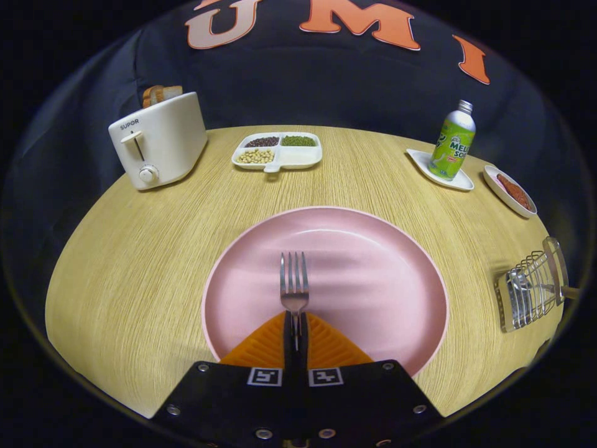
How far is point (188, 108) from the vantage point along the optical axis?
0.255m

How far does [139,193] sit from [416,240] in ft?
1.467

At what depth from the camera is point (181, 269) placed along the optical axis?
0.179m

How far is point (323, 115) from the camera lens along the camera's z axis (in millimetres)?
533

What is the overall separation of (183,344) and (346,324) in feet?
0.451

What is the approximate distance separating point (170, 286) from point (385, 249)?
21.9 centimetres

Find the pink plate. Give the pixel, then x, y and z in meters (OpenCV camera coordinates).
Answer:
(385, 293), at (0.077, 0.070, 0.160)

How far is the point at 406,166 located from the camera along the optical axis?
0.348m

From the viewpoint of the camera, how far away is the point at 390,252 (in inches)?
7.43

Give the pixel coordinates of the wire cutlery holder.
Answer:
[532, 290]

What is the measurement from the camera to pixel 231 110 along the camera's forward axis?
55.6cm

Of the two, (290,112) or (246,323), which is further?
(290,112)

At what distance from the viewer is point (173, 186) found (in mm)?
295

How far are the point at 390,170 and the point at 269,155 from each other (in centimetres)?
21.5

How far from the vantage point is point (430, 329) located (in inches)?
4.73

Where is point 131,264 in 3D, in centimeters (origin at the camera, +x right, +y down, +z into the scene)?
(-19.8, 5.3, 17.7)

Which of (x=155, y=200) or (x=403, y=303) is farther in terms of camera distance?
(x=155, y=200)

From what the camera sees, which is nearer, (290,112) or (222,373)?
(222,373)

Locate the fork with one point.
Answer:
[295, 287]

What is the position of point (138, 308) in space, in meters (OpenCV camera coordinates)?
(-0.158, 0.093, 0.138)
